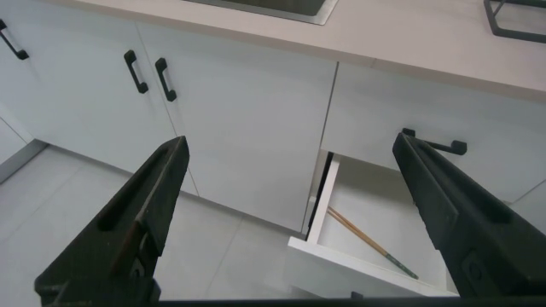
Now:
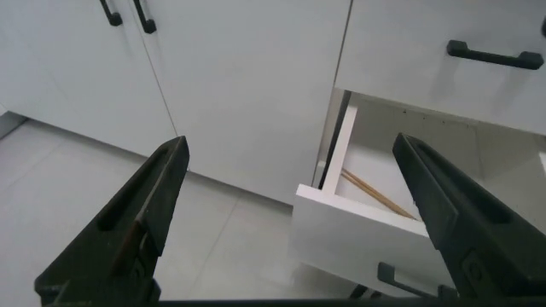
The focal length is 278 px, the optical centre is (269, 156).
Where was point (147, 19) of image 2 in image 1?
[169, 89]
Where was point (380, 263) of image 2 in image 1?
[353, 292]
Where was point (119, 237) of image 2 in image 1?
on the gripper
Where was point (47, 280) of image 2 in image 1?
on the gripper
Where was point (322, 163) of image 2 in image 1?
[313, 198]
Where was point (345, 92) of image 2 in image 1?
[329, 153]
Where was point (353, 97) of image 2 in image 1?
[335, 156]
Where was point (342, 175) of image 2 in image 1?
[328, 213]
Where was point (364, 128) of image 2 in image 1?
[348, 168]
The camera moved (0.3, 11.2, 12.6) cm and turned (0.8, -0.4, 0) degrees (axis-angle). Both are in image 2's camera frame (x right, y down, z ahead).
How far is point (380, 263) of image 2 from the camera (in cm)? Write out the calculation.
Match in image 1: (353, 292)
Lens distortion: small
Without the rotation = (353, 292) rotated by (-0.8, 0.4, 0) degrees = (356, 297)
Shift in y = 297 - 263 = 34 px
Pixels from centre = 297 - 156 = 141 px
Depth = (focal length * move down - pixels from centre * move ahead) / shift = (278 * 11.2 - 141 * 12.6) / 34 = (3113.6 - 1776.6) / 34 = 1337 / 34 = 39.3 cm
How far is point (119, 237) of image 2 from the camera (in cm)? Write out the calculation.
Match in image 1: it moves with the camera, so can't triangulate
Depth by eye: about 7.4 cm
